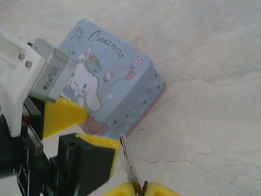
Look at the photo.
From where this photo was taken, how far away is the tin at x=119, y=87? Estimated at 287 millimeters.
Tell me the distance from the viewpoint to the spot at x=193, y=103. I'd say 313 millimeters.
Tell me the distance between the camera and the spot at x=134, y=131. The spot at x=134, y=131 sits about 338 millimeters away.
